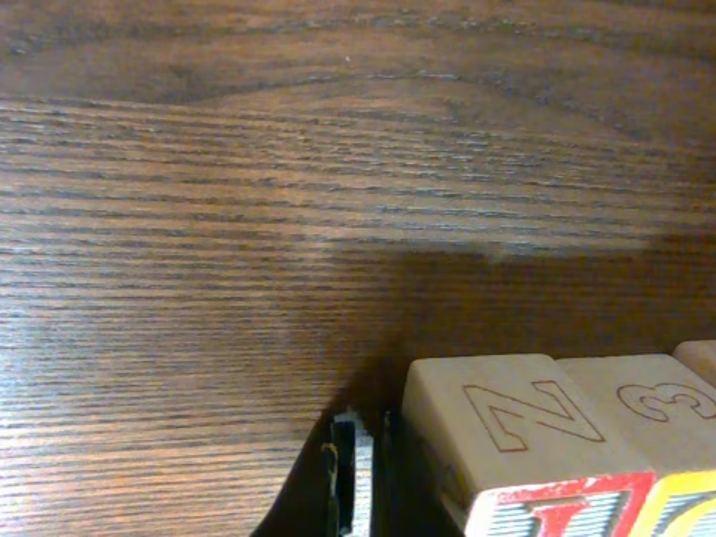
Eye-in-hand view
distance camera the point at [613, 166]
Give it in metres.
It's about 0.084 metres away.
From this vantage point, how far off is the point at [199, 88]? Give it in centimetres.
I'd say 6.6 centimetres.
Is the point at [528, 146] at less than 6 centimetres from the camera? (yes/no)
No.
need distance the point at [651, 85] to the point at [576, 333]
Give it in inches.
Close to 1.9 inches.
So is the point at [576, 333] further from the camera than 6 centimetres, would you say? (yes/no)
Yes.
